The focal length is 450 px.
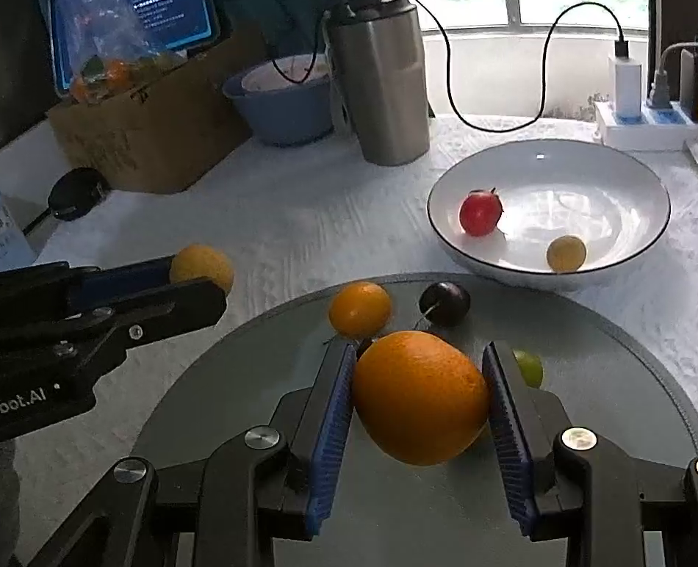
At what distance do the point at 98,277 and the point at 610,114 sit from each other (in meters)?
0.447

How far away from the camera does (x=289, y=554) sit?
18.4cm

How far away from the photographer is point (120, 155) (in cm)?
49.7

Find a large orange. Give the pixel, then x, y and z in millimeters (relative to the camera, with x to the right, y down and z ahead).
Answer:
[421, 397], at (16, 26, 101)

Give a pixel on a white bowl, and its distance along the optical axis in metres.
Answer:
(594, 188), 0.319 metres

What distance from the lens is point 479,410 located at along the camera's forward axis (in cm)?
10.2

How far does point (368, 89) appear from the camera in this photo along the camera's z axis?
1.261 feet

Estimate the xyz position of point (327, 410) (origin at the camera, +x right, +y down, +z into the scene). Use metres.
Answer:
(-0.005, 0.027, 0.094)

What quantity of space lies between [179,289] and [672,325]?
0.254 meters

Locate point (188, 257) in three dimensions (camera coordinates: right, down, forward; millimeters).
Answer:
(-65, -9, 173)

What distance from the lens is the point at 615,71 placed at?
337 mm

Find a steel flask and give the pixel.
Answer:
(384,85)

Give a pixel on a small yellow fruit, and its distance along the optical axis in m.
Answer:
(566, 252), 0.251 m

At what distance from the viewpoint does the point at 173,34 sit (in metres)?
0.511

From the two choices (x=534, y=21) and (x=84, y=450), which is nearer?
(x=84, y=450)

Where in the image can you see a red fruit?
(481, 214)

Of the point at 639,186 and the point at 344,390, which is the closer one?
the point at 344,390

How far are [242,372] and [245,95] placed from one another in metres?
0.315

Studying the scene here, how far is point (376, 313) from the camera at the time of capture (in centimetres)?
25.9

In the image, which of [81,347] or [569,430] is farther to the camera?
[81,347]

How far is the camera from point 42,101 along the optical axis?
0.522 metres

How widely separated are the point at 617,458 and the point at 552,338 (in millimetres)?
181

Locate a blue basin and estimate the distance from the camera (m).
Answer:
[281,107], 0.465 m
